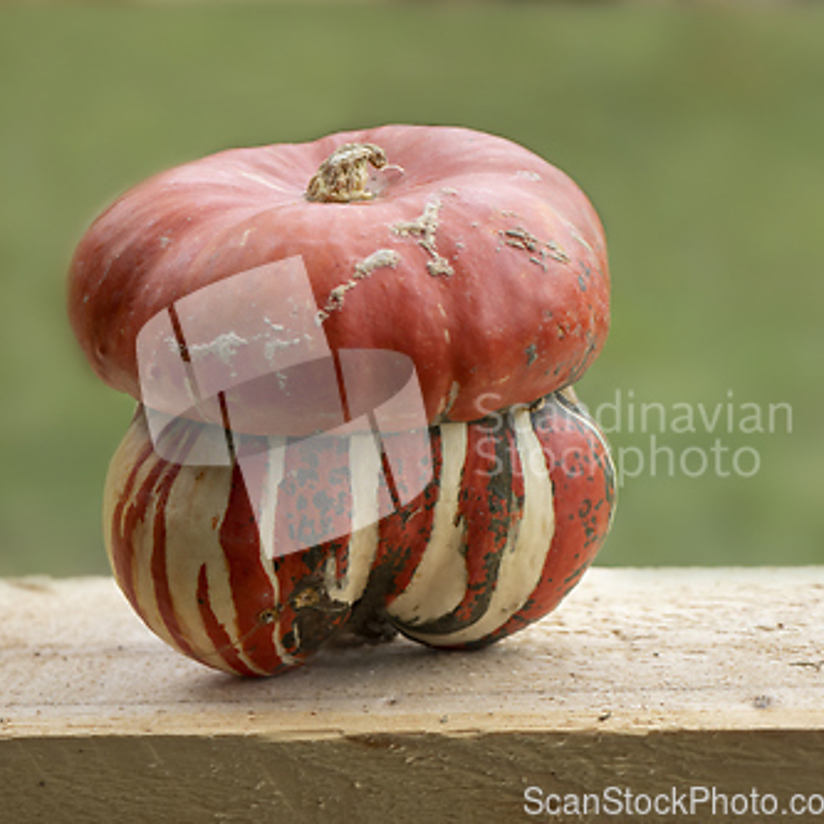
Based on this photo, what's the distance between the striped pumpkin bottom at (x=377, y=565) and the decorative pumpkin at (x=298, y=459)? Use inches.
1.5
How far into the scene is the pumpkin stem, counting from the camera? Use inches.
21.0
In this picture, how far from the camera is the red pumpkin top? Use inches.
19.6
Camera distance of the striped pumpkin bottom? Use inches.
20.7
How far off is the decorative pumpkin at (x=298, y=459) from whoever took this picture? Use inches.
20.1
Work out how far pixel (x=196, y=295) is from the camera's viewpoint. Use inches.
19.7
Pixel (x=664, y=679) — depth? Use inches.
21.4
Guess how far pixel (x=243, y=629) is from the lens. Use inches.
20.4
